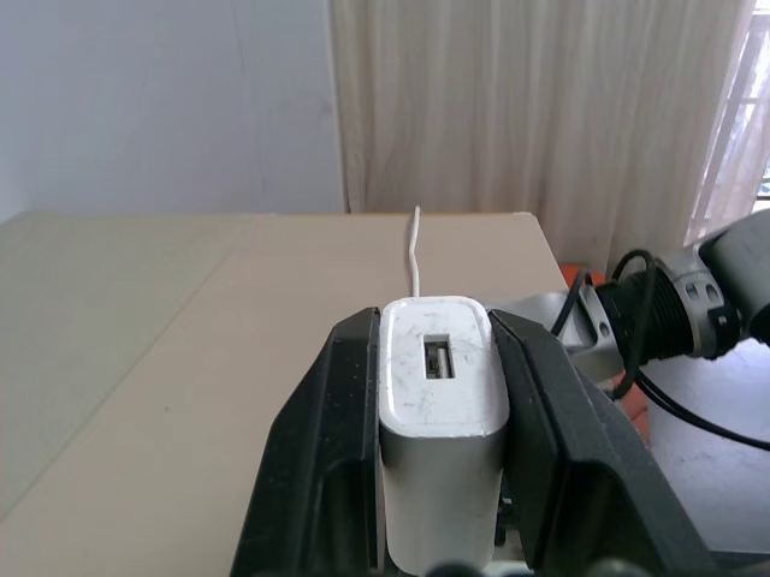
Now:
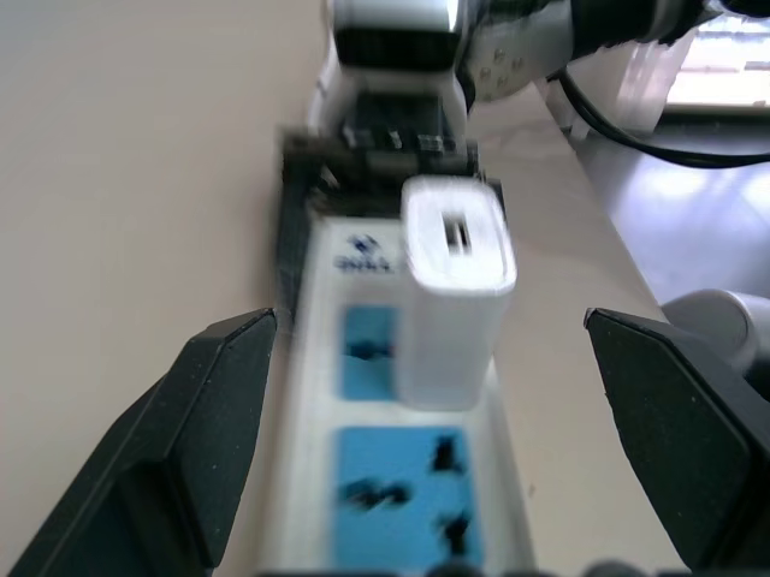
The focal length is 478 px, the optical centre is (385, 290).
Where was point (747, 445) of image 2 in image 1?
on the gripper
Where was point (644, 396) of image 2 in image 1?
on the gripper
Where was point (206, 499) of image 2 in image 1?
on the gripper
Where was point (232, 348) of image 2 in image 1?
on the gripper
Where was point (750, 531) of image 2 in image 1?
on the gripper
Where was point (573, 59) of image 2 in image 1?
[620, 358]
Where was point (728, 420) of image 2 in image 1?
on the gripper
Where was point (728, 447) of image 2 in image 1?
on the gripper
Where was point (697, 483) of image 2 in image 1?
on the gripper
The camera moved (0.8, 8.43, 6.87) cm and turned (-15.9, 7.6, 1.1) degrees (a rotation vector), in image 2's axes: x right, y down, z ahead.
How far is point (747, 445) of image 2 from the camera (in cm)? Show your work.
Same point in image 1: it moves with the camera, so can't triangulate
Depth ≈ 6.0 cm
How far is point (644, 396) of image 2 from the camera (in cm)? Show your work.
Same point in image 1: it moves with the camera, so can't triangulate
Depth ≈ 8.3 cm
